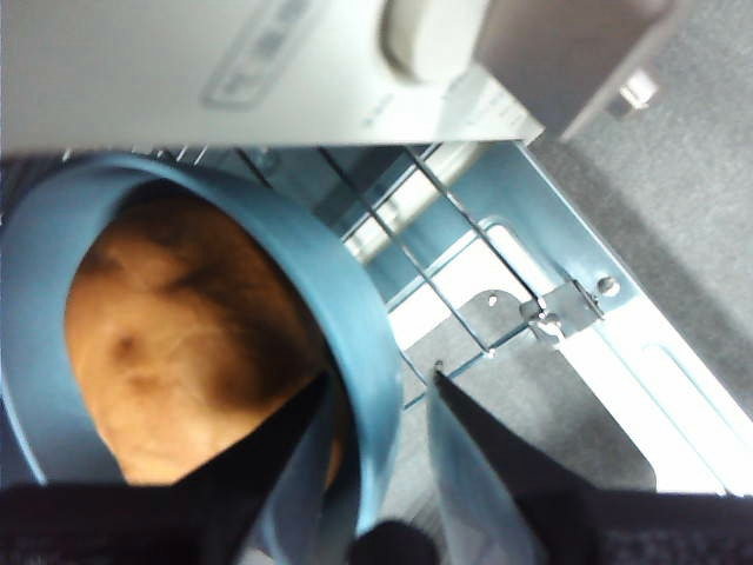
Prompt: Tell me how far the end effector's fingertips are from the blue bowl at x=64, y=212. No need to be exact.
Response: Around 9 cm.

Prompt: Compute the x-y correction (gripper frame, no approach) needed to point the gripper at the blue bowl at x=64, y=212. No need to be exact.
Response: Left 8 cm, up 4 cm.

